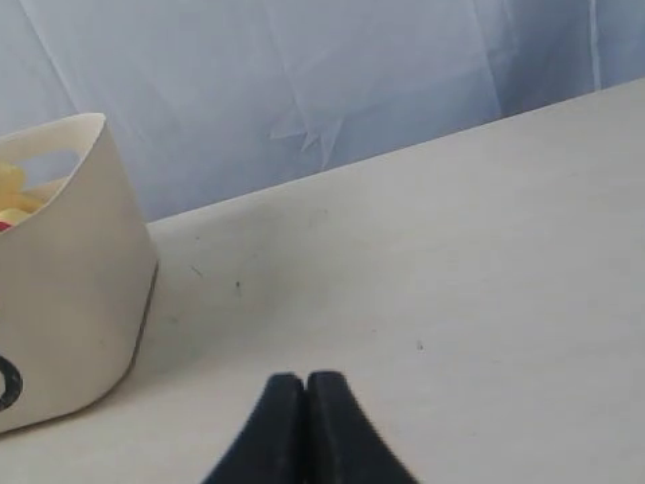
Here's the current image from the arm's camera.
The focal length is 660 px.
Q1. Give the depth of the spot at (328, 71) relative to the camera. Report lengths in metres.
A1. Looks like 0.779 m.

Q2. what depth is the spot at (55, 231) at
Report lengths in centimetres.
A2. It's roughly 40.7 cm from the lens.

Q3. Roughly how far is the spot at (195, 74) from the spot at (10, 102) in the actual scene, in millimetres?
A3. They're about 218 mm apart.

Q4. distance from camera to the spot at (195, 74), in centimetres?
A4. Somewhere near 76.9 cm.

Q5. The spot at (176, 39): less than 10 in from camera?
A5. No.

